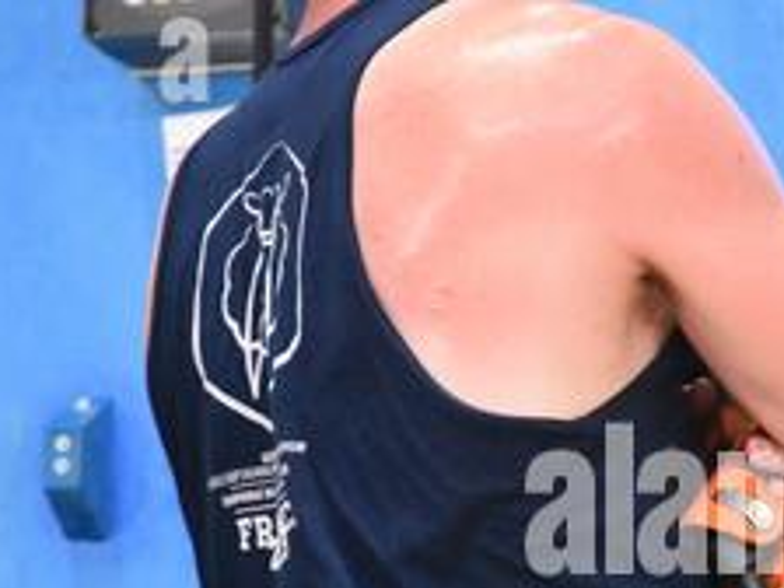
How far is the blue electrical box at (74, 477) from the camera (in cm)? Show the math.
Edges: (79, 395), (79, 541)
Real size ≈ 13.1 cm
Size in pixels = 541 − 395 = 146 px
Focal length ≈ 5710 px
Depth = focal length × real size ÷ size in pixels = 5710 × 13.1 ÷ 146 = 512.3 cm
